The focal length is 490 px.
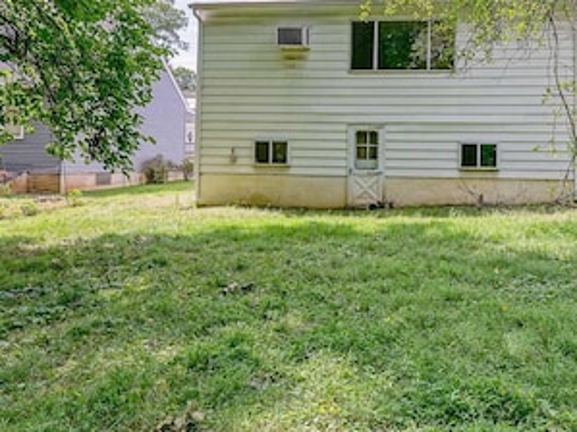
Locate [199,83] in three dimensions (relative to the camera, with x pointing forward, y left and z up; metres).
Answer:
(11.72, 1.88, 3.08)

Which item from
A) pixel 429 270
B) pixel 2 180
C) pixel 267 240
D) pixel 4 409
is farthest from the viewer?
pixel 2 180

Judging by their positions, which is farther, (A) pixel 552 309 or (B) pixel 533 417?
(A) pixel 552 309

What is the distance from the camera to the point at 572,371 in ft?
9.10

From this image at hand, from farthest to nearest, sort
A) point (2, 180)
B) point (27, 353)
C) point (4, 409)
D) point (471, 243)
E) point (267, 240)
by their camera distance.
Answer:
point (2, 180), point (267, 240), point (471, 243), point (27, 353), point (4, 409)

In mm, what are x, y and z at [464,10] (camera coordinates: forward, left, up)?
(5774, -2289, 2702)

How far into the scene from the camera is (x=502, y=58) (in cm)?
895

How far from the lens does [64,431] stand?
9.61 feet

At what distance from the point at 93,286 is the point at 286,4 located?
24.0ft

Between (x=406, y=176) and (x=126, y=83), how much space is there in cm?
613

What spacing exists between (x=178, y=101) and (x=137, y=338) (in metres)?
19.9

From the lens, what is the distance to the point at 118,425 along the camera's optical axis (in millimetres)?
2950

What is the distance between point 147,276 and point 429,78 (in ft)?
22.5

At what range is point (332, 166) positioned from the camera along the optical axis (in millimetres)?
10943

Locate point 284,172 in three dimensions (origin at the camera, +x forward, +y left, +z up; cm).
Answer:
(1140, -3, 103)

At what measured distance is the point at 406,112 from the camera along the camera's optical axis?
1016 cm

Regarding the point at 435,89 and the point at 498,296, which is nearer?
the point at 498,296

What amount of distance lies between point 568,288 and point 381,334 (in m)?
2.05

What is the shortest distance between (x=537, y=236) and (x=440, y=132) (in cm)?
414

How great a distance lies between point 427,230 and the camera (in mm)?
7413

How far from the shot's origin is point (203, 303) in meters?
4.80

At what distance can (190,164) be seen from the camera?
72.2ft

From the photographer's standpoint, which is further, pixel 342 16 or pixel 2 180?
pixel 2 180
